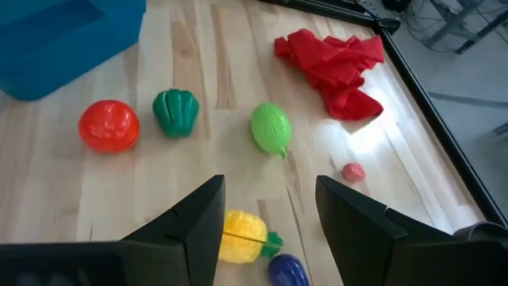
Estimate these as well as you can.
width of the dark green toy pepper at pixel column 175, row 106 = 47 millimeters
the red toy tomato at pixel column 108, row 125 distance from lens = 246 millimeters
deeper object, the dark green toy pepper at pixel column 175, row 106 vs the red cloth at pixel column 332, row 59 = The red cloth
